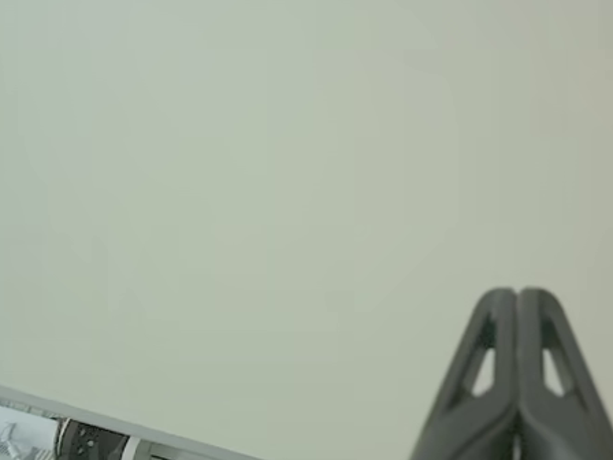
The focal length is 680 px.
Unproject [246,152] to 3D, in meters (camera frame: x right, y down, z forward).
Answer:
(-0.060, -0.083, 0.789)

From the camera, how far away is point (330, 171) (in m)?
0.777

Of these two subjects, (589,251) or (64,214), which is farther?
(64,214)

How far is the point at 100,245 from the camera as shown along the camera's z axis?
2.912 ft

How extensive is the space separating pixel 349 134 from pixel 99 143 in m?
0.267

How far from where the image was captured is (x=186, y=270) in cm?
87.9

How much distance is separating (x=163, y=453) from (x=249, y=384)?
0.215m

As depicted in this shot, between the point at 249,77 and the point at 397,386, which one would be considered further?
the point at 397,386

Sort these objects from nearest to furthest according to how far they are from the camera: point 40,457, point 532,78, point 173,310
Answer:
point 532,78 → point 173,310 → point 40,457

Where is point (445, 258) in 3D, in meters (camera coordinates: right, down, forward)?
(0.160, 0.032, 0.791)

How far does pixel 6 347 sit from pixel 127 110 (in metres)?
0.392

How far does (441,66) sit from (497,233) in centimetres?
20.1

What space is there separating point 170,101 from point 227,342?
313 mm

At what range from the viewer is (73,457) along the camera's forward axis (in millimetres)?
1105

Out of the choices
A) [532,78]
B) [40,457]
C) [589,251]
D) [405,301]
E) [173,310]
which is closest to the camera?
[532,78]

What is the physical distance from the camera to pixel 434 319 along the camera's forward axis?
0.836 meters

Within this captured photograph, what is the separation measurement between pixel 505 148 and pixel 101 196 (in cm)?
45.4

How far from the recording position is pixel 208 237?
2.793ft

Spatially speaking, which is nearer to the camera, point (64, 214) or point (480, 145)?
point (480, 145)

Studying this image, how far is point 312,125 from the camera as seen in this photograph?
0.755m

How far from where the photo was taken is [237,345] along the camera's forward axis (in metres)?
0.920

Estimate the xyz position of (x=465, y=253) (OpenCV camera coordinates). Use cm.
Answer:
(18.3, 2.7, 78.3)

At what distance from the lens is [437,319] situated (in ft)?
2.740
